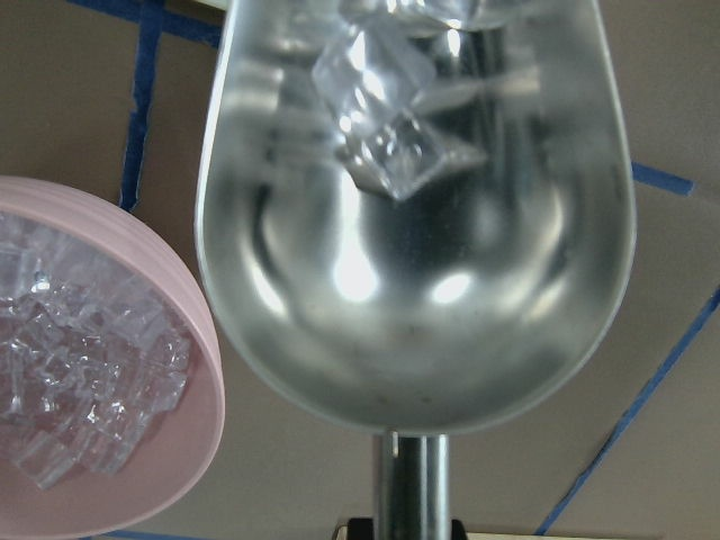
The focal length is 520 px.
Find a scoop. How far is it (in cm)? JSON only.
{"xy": [416, 282], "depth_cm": 14.8}
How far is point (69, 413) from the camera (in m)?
0.295
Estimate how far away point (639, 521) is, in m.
0.498
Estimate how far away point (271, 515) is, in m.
0.437
